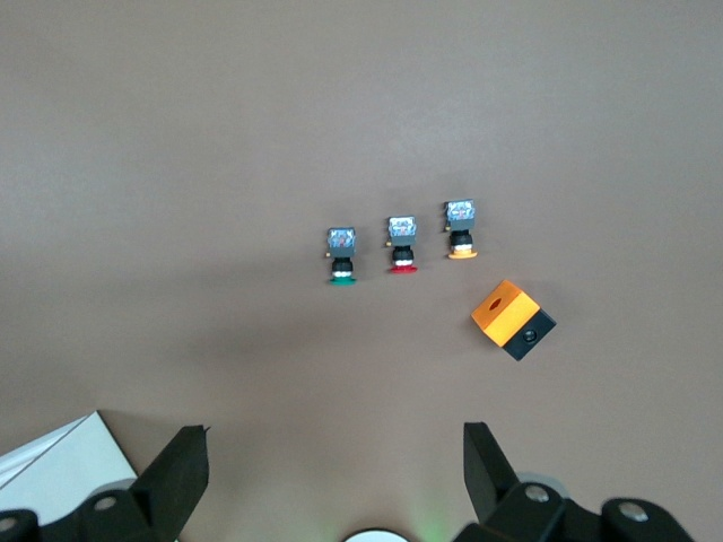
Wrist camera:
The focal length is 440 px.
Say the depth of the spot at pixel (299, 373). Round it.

0.66 m.

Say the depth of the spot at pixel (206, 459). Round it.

0.17 m.

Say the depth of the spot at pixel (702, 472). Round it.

0.69 m.

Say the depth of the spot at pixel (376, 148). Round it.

0.59 m.

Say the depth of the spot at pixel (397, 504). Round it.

0.71 m.

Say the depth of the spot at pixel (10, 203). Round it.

0.61 m.

